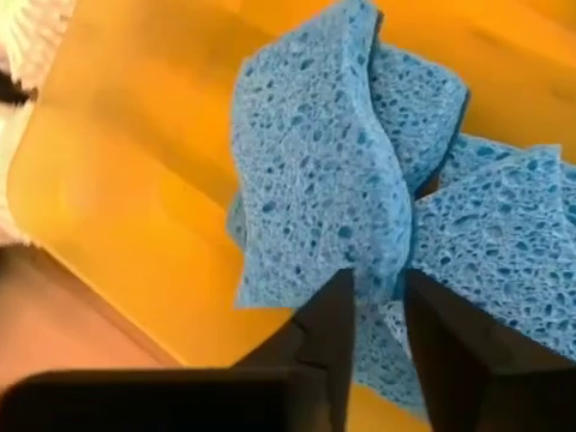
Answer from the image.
how far do my fingers have to go to hit the sponge seen at (324, 192), each way left by 1.7 cm, up by 2.0 cm, forward by 2.1 cm
